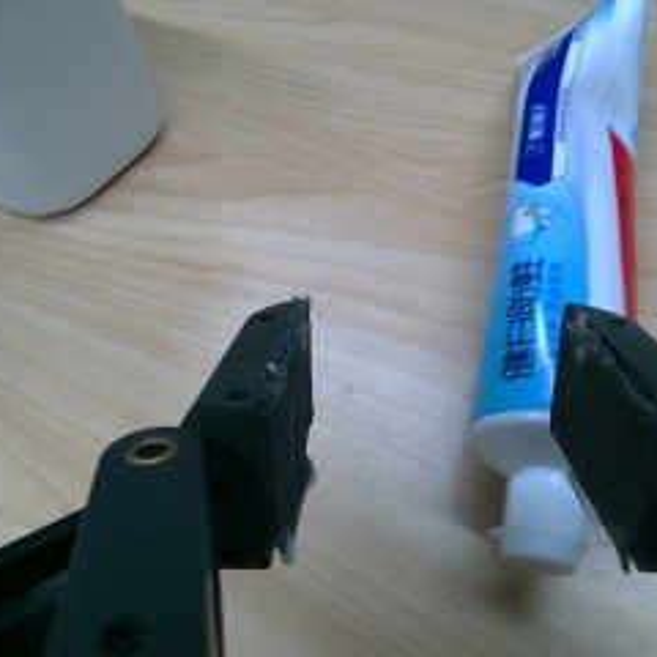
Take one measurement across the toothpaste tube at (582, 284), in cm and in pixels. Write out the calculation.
Actual span ~ 3.4 cm
Edge pixels: (496, 273), (634, 292)
Apparent span = sqrt((634 - 496)**2 + (292 - 273)**2) = 139 px
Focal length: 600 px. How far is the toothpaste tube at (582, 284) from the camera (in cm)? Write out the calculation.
Distance = focal length * actual span / apparent span = 600 * 3.4 / 139 = 14.7 cm
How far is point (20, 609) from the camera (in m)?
0.061
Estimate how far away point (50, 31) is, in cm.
17.1
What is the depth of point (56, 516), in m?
0.151
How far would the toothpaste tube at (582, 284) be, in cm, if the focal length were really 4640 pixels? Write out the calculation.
Distance = focal length * actual span / apparent span = 4640 * 3.4 / 139 = 113.5 cm
